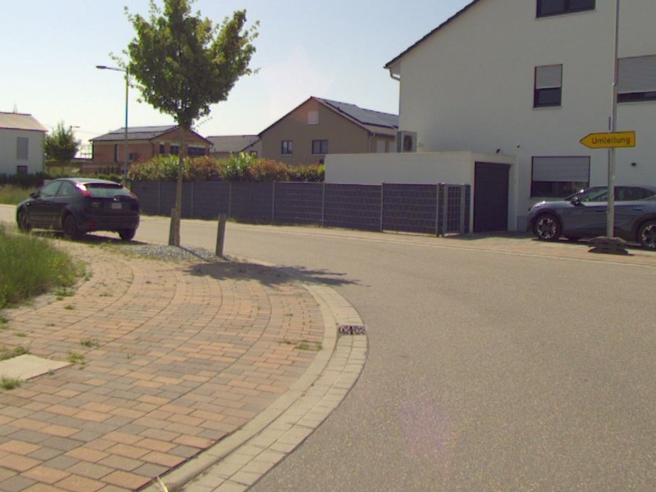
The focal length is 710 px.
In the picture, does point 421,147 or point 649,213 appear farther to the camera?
point 421,147

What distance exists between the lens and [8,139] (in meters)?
66.9

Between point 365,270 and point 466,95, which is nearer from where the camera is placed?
point 365,270

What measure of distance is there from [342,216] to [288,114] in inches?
1851

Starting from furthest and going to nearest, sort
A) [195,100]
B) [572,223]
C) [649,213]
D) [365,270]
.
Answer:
[572,223]
[649,213]
[195,100]
[365,270]

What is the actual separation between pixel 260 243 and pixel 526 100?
10985 millimetres

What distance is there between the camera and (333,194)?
2325cm

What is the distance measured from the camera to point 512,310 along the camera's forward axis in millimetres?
9148

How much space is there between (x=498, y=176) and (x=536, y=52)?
4.10m

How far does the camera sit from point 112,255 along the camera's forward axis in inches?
522

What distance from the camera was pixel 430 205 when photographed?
20508 mm

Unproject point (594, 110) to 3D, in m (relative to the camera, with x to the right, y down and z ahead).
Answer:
(8.21, -4.03, 21.92)

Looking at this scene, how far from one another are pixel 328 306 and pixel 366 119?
56.7m

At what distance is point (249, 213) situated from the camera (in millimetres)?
26045

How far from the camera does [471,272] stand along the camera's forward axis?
12.6 m

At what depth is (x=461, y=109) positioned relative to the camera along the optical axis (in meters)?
25.0

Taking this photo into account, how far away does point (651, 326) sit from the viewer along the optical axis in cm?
815

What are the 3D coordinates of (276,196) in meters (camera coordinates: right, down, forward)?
(-1.86, -1.71, 25.07)

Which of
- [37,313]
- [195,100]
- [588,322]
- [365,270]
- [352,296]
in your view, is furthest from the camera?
[195,100]

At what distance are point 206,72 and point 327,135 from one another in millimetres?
52265

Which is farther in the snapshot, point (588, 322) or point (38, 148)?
point (38, 148)

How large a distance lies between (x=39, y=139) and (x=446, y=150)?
46635 millimetres

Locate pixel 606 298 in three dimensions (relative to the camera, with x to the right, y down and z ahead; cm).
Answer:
(390, 70, 1012)
